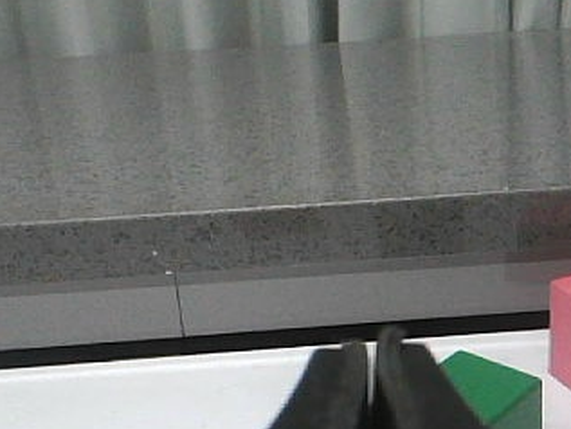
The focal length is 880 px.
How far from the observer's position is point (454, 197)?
527 millimetres

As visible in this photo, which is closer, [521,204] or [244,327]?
[521,204]

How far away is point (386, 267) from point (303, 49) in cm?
61.7

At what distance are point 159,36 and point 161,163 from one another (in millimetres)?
582

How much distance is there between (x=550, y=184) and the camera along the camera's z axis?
0.531 metres

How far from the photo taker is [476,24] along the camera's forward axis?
3.719 ft

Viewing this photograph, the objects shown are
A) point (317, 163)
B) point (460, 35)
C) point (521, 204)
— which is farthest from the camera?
point (460, 35)

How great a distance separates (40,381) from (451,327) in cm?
26.0

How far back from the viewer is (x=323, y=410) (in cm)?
10.1

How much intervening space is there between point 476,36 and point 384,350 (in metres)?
1.048

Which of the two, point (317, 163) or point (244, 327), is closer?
point (244, 327)

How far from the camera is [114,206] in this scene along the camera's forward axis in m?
0.563

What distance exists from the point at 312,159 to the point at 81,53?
0.648 metres

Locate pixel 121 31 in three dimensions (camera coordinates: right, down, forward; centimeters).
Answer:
(-21.4, -24.1, 118.8)

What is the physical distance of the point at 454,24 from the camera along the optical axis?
1.139 metres

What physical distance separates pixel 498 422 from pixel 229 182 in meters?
0.263

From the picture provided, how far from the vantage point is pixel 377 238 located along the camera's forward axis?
54.0 cm

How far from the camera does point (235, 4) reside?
1.170 metres

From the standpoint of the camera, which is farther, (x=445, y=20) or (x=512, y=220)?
(x=445, y=20)

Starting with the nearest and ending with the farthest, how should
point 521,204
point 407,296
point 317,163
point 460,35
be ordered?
1. point 521,204
2. point 407,296
3. point 317,163
4. point 460,35

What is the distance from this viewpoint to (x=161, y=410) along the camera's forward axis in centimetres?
52.1

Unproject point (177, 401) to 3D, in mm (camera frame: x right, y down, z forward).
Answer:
(-62, 109, 527)

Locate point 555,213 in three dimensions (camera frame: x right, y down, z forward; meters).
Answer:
(0.165, 0.000, 0.527)
